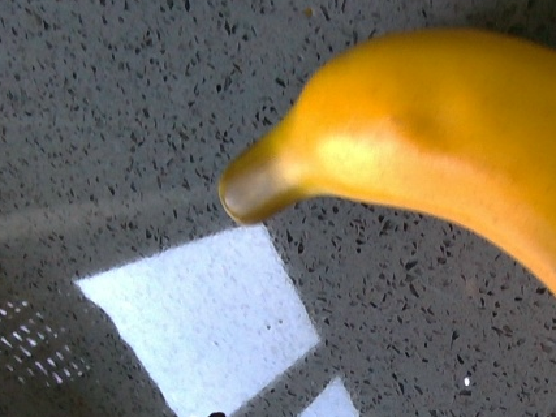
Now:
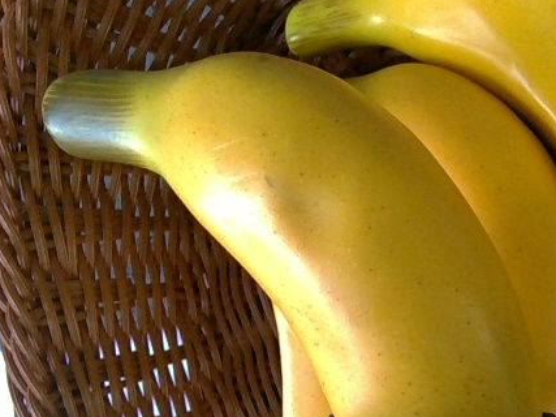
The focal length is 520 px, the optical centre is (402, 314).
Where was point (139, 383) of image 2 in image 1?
out of view
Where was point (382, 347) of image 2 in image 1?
moved
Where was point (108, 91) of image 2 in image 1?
moved
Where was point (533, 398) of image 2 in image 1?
moved
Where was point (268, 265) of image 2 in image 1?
moved
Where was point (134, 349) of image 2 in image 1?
out of view
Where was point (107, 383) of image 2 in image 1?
out of view
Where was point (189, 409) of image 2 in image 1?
out of view
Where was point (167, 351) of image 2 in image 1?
out of view
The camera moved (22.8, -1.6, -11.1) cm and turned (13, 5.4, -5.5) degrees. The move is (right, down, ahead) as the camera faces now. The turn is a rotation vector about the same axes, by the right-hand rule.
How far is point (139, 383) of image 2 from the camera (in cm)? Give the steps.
Match in image 1: out of view, so can't triangulate
Depth by eye ≈ 17.7 cm
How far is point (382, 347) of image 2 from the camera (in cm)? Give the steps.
Match in image 1: it moved, so can't triangulate
Depth by eye ≈ 8.2 cm
